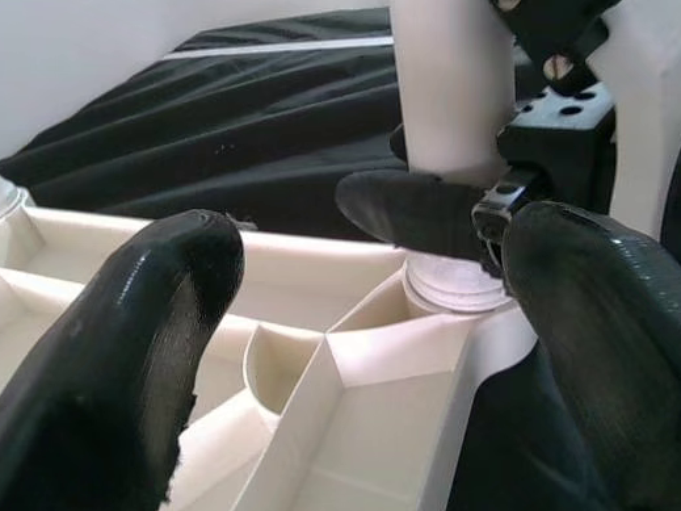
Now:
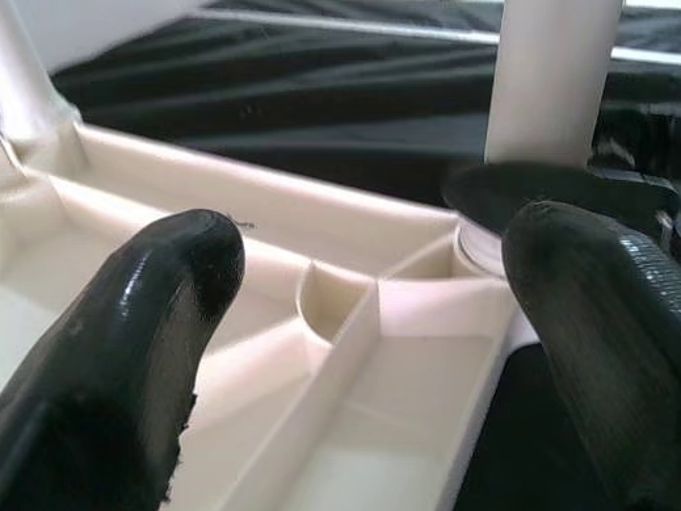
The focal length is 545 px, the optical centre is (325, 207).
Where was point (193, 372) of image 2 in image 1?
on the gripper
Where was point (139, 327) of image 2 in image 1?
on the gripper
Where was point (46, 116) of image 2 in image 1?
out of view
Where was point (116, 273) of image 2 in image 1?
on the gripper
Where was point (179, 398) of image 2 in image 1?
on the gripper
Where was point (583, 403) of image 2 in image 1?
on the gripper
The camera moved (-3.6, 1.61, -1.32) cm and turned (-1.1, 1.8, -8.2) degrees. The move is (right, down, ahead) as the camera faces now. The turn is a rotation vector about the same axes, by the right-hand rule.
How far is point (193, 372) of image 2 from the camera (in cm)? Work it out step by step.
Match in image 1: it moves with the camera, so can't triangulate
Depth by eye ≈ 7.9 cm
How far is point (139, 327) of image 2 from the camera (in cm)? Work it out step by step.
Match in image 1: it moves with the camera, so can't triangulate
Depth by eye ≈ 6.4 cm
